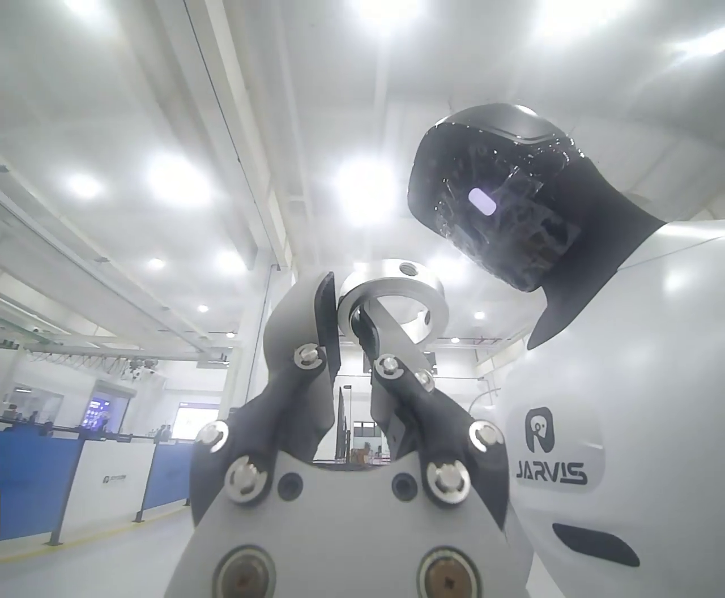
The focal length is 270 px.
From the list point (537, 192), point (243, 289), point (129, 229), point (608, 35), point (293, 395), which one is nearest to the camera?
point (293, 395)

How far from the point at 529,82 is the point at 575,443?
188.26 inches

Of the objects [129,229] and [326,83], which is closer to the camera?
[326,83]

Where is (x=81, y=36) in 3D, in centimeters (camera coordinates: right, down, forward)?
(-275.2, -268.0, 233.0)

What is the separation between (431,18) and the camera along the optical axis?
9.859 ft

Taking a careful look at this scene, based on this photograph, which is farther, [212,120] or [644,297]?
[212,120]

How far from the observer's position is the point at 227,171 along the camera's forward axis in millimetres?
3966

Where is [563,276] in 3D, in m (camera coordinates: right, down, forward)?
(0.206, -0.022, 0.255)

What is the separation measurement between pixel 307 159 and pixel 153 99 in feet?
6.98

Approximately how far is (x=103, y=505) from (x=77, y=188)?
4022mm

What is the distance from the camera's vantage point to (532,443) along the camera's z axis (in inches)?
7.74

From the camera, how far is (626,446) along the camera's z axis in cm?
13.3

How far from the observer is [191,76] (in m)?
2.97

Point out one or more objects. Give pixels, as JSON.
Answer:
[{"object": "silver metal ring", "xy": [396, 297]}]

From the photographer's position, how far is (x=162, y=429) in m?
5.33

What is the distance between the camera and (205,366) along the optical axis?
6.52m

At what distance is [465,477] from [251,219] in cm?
520.3

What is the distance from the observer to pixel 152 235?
4374 mm
